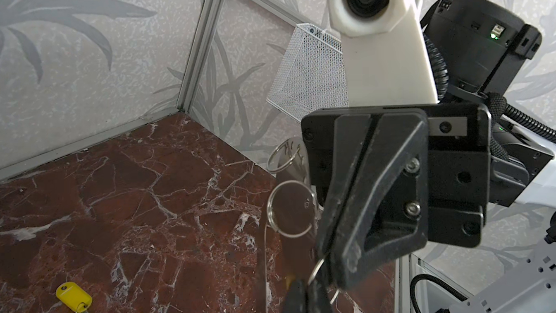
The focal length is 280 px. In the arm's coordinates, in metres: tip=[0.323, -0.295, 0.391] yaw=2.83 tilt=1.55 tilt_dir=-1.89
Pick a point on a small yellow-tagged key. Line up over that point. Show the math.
Small yellow-tagged key: pixel (70, 294)
Going straight down, the gripper lands at: (304, 296)
Gap right in the image ≈ -0.175 m
Gap up in the image ≈ 0.182 m
Image right, in the arm's axes = (cos(yaw), sin(yaw)) = (cos(2.83), sin(2.83)) = (-0.952, 0.307)
Image up, in the arm's axes = (-sin(yaw), cos(yaw)) = (-0.307, -0.952)
Move = gap right * image right + gap up * image up = -0.175 * (-0.952, 0.307) + 0.182 * (-0.307, -0.952) = (0.111, -0.227) m
Target = tip + move = (0.323, -0.295) + (0.111, -0.227) = (0.434, -0.522) m
Length of the move = sqrt(0.111^2 + (-0.227)^2) = 0.253 m
Lined up to begin with (within 0.02 m)? 0.253 >= 0.02, so no
